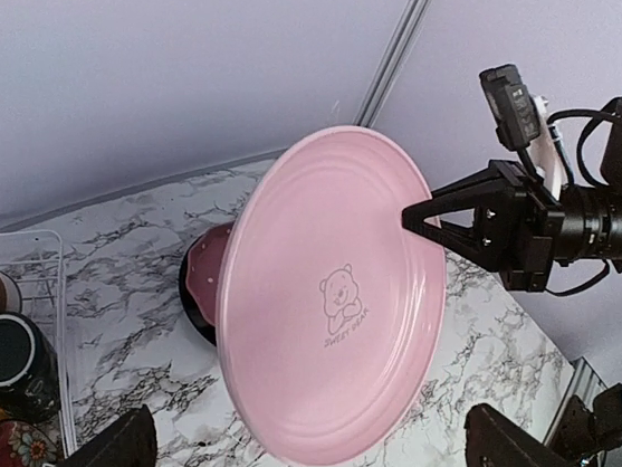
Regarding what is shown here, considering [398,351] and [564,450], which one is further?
[564,450]

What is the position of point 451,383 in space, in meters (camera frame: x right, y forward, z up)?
(0.207, 0.497, -0.219)

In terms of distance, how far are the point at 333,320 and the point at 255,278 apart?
0.223ft

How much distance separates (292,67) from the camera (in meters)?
0.615

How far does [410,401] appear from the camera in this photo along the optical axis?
0.241 m

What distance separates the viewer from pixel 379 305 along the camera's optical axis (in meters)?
0.254

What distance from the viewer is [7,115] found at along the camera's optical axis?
0.343m

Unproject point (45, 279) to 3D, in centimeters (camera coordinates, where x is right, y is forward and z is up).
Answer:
(-34.3, 40.2, -5.9)

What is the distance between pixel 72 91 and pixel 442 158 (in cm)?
69.2

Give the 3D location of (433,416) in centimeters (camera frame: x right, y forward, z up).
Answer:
(16.7, 45.1, -24.6)

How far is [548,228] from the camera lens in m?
0.203

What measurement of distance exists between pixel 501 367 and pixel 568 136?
416 millimetres

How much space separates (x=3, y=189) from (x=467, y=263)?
80.1 centimetres

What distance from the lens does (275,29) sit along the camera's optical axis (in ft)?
1.742

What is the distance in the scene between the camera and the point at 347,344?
9.07 inches

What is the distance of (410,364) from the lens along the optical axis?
0.260 meters

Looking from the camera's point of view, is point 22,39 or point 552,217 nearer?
point 552,217

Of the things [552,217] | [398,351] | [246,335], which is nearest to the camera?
[246,335]

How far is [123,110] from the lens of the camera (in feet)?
1.520

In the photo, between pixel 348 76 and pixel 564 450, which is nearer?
pixel 564 450

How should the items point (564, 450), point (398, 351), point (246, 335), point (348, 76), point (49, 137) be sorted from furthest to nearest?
point (348, 76) → point (564, 450) → point (49, 137) → point (398, 351) → point (246, 335)

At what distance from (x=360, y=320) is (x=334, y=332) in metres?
0.025

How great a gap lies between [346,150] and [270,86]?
0.463m
